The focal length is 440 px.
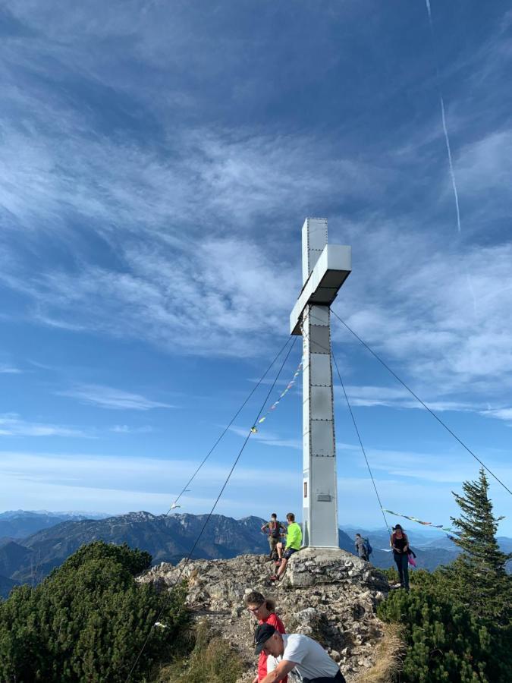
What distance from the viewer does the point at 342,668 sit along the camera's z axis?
778 cm

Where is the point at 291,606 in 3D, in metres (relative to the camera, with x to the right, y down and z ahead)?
(0.78, 5.83, 9.70)

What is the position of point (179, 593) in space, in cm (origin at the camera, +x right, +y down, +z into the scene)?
(-181, 594, 1041)

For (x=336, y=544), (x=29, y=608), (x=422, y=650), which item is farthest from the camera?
(x=336, y=544)

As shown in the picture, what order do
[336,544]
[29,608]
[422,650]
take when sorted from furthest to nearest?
1. [336,544]
2. [29,608]
3. [422,650]

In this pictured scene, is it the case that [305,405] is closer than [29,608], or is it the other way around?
[29,608]

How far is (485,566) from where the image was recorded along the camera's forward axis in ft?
115

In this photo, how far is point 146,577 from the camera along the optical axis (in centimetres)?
1392

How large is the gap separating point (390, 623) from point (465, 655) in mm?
1425

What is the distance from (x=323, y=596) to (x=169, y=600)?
3.55 metres

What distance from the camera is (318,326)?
13.9 m

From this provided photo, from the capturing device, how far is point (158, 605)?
9.53m

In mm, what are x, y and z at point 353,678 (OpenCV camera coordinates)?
(1663, 5729, 7492)

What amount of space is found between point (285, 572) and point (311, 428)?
152 inches

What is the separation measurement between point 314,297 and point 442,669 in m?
9.49

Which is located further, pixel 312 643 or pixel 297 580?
pixel 297 580

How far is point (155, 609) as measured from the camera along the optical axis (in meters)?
9.28

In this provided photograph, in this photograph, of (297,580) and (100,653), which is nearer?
(100,653)

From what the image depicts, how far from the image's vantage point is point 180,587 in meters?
10.8

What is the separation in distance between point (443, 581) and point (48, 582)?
46.4 feet

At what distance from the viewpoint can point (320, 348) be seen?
45.1 ft

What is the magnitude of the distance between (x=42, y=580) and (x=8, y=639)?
5.24m

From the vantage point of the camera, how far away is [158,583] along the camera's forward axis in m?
12.1
